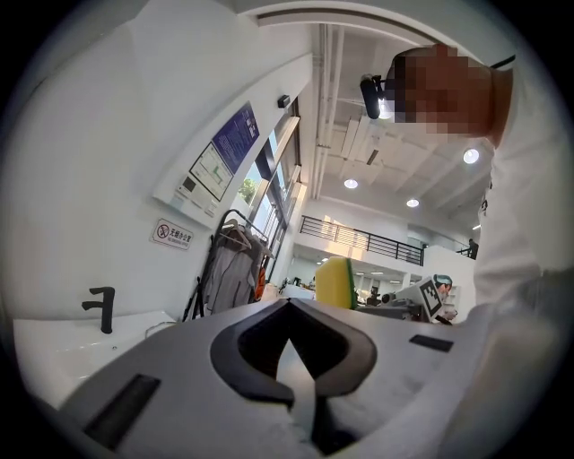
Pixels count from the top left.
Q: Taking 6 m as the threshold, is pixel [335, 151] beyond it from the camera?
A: no
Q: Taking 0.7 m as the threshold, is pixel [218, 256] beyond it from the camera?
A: yes
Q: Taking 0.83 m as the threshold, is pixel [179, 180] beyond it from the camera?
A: no
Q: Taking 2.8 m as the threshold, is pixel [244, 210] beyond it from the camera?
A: no
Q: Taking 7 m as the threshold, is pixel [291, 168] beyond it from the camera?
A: no
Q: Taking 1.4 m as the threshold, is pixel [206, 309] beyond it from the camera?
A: no
